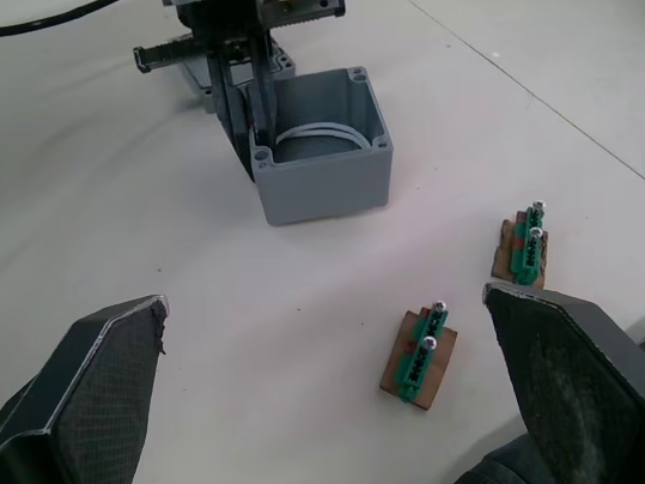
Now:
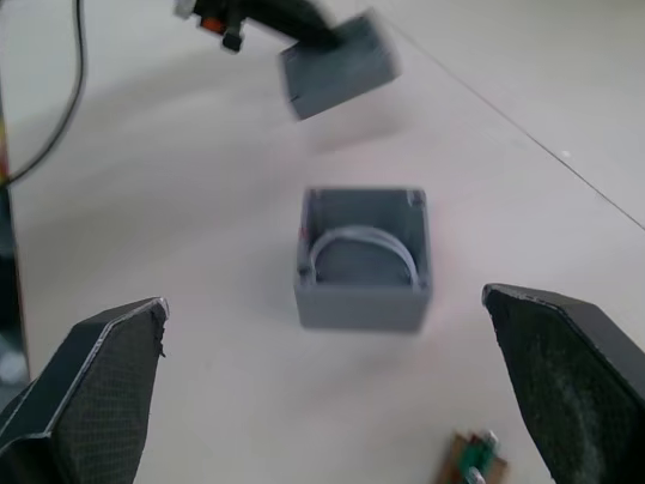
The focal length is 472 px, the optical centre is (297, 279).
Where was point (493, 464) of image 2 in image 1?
[445, 332]
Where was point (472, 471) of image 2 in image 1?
[425, 339]
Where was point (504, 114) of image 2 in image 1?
[435, 20]
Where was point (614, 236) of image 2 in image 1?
[542, 128]
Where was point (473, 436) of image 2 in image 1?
[424, 310]
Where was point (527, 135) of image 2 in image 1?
[458, 40]
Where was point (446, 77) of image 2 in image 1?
out of view
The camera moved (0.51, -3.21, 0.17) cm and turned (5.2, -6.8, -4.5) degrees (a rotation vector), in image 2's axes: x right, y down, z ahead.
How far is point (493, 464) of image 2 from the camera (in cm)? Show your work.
In image 1: (445, 332)
Lens distortion: small
With the camera's turn undone = (445, 332) rotated by (-5.2, 6.8, 4.5) degrees = (505, 394)
Shift in y = 394 − 464 = -70 px
Pixels from centre = 394 − 279 = 115 px
Depth = (focal length × move down − pixels from centre × move ahead) ÷ shift = (472 × (-3.21) − 115 × 0.17) ÷ (-70) = (-1515.12 − 19.55) ÷ (-70) = -1534.67 ÷ (-70) = 21.9 cm
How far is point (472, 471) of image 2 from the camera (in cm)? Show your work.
In image 1: (425, 339)
Lens distortion: small
With the camera's turn undone = (425, 339) rotated by (-5.2, 6.8, 4.5) degrees = (483, 399)
Shift in y = 399 − 471 = -72 px
Pixels from centre = 399 − 279 = 120 px
Depth = (focal length × move down − pixels from centre × move ahead) ÷ shift = (472 × (-3.21) − 120 × 0.17) ÷ (-72) = (-1515.12 − 20.4) ÷ (-72) = -1535.52 ÷ (-72) = 21.3 cm
